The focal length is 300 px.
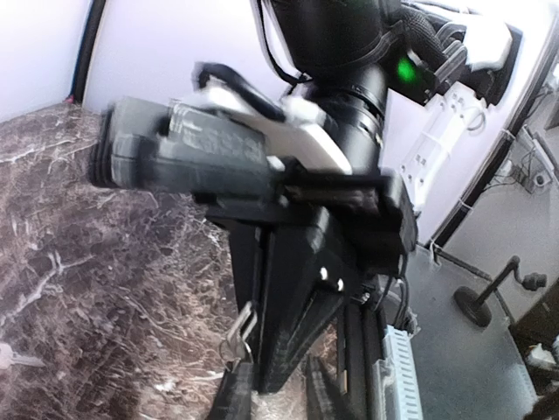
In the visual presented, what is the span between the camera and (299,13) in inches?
4.41

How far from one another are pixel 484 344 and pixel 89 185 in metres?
0.754

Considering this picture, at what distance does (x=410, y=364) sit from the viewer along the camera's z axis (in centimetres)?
34.7

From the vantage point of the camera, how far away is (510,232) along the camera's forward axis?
78.4 centimetres

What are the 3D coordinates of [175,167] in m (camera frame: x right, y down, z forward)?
(-0.023, -0.010, 0.069)

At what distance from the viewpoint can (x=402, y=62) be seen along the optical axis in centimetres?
16.4

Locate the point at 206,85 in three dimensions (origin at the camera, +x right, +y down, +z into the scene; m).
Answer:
(-0.019, -0.036, 0.079)

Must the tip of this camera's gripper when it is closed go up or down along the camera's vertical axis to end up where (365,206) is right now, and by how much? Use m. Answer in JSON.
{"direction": "up", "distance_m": 0.056}

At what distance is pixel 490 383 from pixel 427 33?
1.751 ft

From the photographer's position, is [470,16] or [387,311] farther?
[387,311]

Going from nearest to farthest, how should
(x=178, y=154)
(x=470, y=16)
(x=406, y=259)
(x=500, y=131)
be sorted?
(x=178, y=154), (x=406, y=259), (x=470, y=16), (x=500, y=131)

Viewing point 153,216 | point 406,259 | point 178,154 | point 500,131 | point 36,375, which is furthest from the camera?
point 500,131

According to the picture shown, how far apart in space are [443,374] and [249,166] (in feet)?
1.470

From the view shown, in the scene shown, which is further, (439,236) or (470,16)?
(439,236)

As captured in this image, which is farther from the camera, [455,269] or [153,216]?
[455,269]

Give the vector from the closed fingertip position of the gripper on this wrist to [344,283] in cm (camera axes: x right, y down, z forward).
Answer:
(3.3, -1.9, 4.9)

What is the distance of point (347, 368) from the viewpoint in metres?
0.318

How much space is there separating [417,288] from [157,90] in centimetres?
70.9

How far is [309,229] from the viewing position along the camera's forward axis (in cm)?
11.5

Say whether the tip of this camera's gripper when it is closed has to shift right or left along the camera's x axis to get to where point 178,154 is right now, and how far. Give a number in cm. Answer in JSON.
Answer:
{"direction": "left", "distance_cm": 2.5}

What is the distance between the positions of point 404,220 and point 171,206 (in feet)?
1.258

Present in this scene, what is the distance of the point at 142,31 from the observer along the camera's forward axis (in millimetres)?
567

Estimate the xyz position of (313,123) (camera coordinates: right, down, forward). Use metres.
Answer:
(0.015, -0.032, 0.106)

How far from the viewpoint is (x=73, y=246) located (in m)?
0.296

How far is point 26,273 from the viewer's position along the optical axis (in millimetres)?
237

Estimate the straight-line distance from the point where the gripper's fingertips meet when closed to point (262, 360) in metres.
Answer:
0.032

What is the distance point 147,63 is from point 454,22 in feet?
2.122
